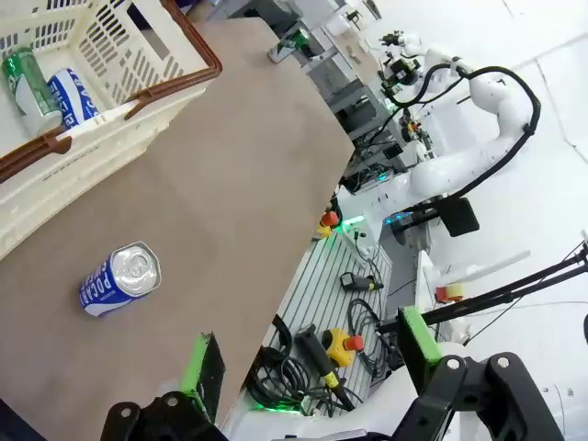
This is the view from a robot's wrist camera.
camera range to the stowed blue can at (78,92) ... 34 centimetres
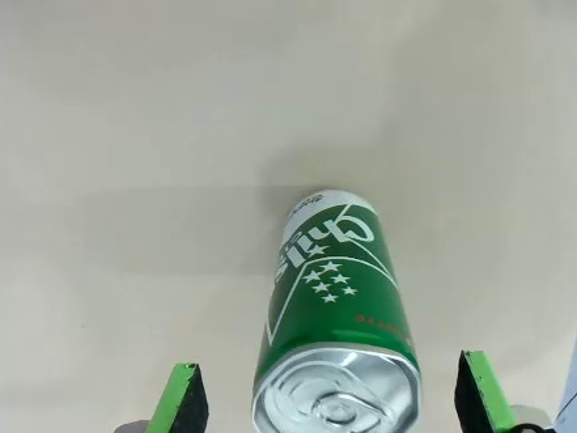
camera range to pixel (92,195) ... 29 centimetres
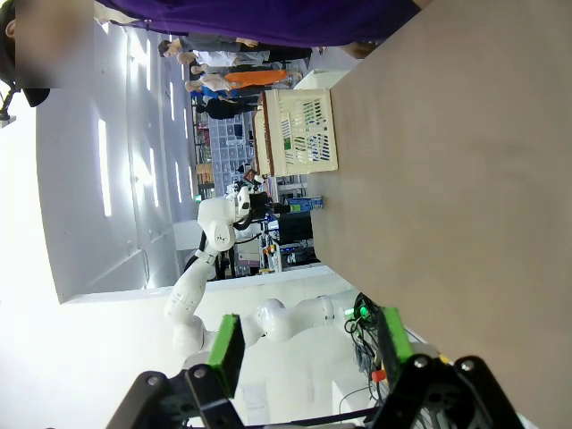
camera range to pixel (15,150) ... 156 centimetres
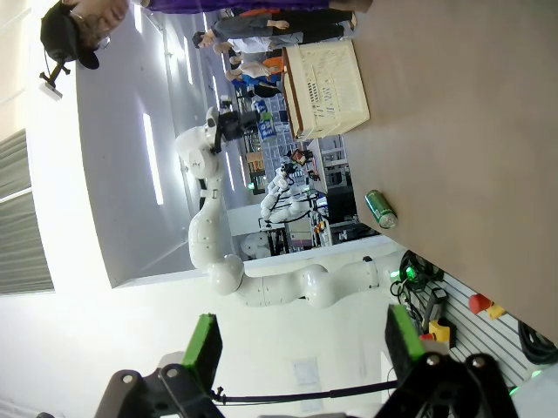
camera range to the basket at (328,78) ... 77 centimetres
